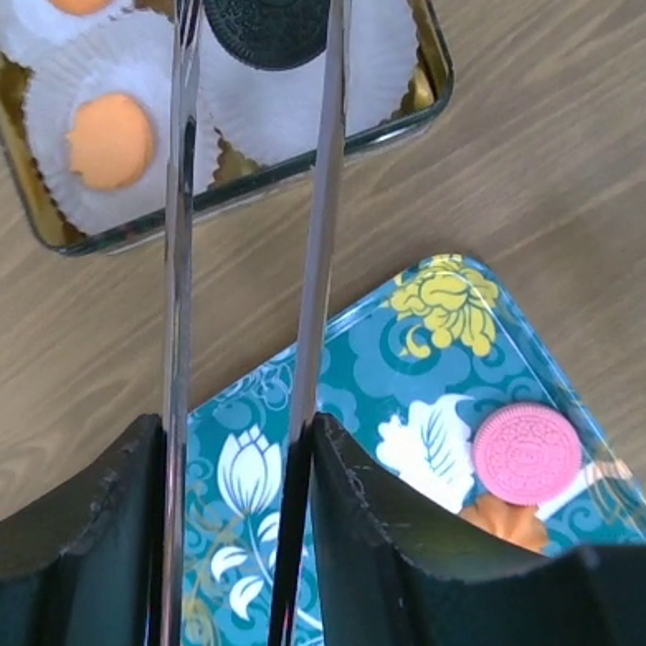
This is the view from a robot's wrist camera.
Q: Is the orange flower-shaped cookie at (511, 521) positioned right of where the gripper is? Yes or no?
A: Yes
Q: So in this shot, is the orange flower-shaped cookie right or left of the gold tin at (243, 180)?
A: Right
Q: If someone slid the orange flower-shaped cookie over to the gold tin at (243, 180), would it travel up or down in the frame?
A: Up
